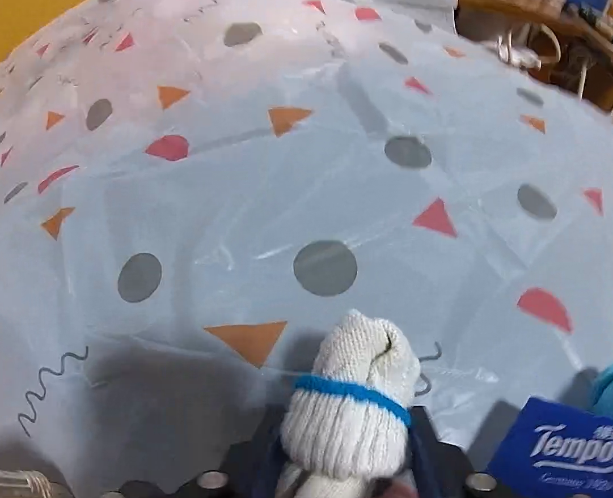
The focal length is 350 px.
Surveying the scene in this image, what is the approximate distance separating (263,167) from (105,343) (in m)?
0.128

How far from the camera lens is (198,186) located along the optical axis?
0.645ft

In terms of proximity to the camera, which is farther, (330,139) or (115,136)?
(115,136)

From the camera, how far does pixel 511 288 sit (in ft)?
0.540

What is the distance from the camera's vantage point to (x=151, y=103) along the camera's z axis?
0.246 metres

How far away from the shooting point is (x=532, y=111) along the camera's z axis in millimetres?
266

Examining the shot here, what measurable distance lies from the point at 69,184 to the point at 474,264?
274 millimetres

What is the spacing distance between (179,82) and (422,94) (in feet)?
0.620

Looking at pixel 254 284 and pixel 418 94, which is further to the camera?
pixel 418 94

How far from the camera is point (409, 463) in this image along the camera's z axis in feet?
0.282

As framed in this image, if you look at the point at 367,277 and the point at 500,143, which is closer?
the point at 367,277

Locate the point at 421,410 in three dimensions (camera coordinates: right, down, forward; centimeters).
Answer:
(3.7, 5.2, 10.0)

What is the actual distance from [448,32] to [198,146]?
14.75 inches

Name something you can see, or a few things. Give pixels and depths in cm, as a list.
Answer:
- patterned sheet (405, 221): 18.5 cm
- rolled white sock (342, 425): 8.7 cm

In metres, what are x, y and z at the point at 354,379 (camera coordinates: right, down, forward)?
(0.014, 0.039, 0.098)

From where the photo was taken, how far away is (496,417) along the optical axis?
12.8 centimetres

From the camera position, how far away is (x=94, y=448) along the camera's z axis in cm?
12.0

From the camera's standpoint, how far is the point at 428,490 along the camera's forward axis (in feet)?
0.209
